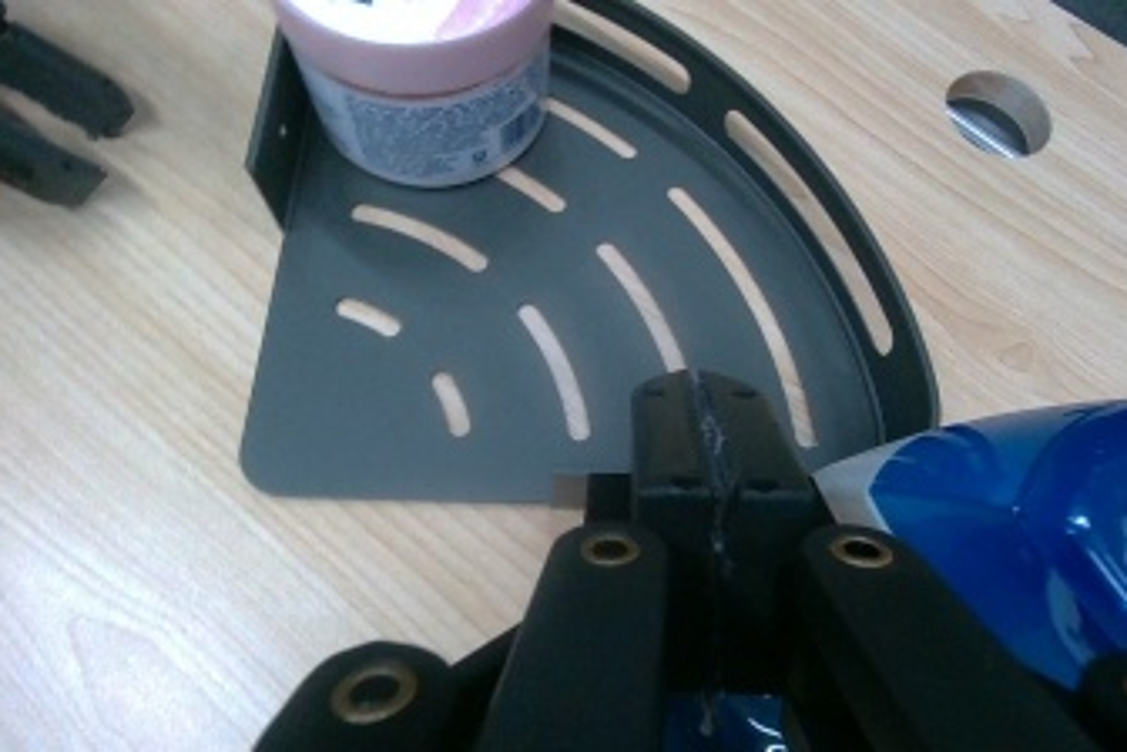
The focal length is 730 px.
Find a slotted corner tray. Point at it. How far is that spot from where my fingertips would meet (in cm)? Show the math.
Where the fingertips would meet: at (677, 444), depth: about 11.2 cm
Slotted corner tray: at (451, 374), depth: about 25.8 cm
Ahead = object depth - fingertip depth = 25.8 - 11.2 = 14.6 cm
Right of the fingertips: about -6.8 cm
Down from the fingertips: about -1.6 cm
Distance = sqrt(ahead^2 + right^2 + down^2) = sqrt(14.6^2 + (-6.8)^2 + (-1.6)^2) = 16.2 cm
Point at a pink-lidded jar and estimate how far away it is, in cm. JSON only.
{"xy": [424, 72], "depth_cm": 22.7}
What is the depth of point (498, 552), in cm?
23.9
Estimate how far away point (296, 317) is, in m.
0.259
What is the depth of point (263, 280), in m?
0.265
